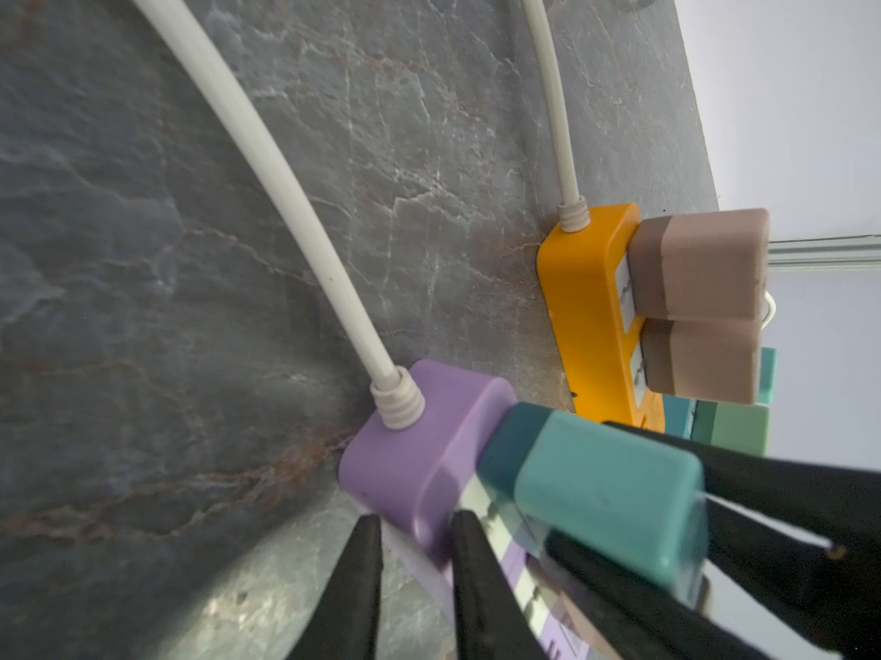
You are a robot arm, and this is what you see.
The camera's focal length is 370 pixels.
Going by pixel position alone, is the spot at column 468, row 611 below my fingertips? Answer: yes
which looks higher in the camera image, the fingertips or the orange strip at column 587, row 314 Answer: the orange strip at column 587, row 314
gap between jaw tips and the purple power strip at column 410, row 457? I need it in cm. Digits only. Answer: 1.9
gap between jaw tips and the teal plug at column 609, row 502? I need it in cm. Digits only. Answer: 4.9
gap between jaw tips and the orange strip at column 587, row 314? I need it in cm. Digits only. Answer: 13.0
